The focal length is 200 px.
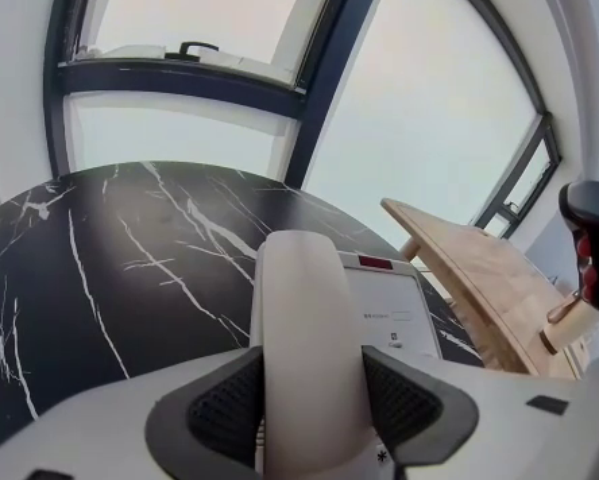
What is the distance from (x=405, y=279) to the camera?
173 mm

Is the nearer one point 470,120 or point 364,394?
point 364,394

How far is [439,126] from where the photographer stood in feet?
2.65

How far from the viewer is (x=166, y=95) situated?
53.2 cm

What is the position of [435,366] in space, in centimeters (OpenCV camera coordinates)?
(4.9, 4.7, 5.8)

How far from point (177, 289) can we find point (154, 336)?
5.2cm

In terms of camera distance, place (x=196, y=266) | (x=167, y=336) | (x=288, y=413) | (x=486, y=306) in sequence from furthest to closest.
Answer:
1. (x=486, y=306)
2. (x=196, y=266)
3. (x=167, y=336)
4. (x=288, y=413)

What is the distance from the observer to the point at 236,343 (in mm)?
160

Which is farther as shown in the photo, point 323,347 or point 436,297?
point 436,297

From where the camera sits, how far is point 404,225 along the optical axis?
1.487 feet

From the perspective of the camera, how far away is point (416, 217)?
0.51 m

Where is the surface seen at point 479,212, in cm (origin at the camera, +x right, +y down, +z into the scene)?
(139.9, -23.1, 124.7)

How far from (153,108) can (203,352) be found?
0.79 meters

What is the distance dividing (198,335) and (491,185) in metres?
1.87

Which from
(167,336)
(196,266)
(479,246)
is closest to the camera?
(167,336)

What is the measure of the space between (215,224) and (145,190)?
0.15 metres

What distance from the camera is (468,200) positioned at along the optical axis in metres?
1.17

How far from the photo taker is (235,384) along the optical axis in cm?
6.7

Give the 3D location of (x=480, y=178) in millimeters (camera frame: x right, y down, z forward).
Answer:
(1239, -440, 1072)

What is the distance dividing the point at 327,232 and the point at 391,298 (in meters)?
0.20

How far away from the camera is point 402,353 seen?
0.242 ft

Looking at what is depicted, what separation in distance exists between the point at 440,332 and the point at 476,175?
140.7cm
